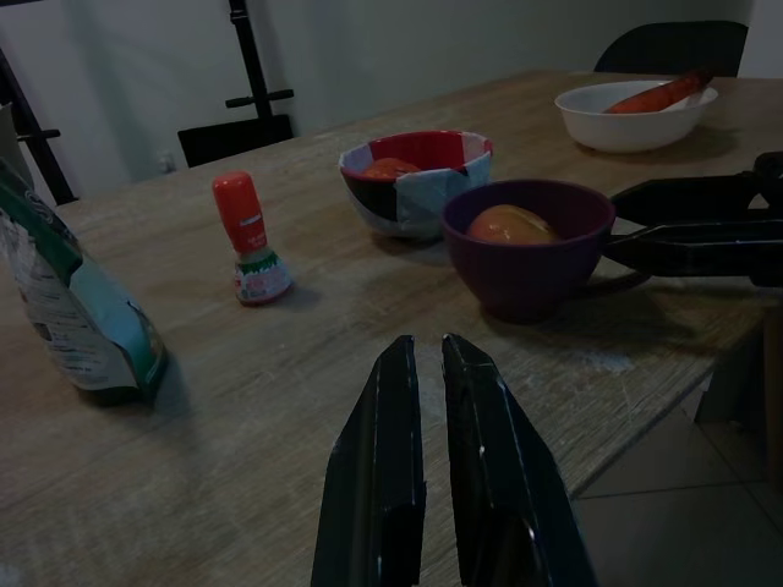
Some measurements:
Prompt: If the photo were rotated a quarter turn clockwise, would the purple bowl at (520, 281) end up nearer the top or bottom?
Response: bottom

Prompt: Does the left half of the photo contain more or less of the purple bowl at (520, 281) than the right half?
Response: less

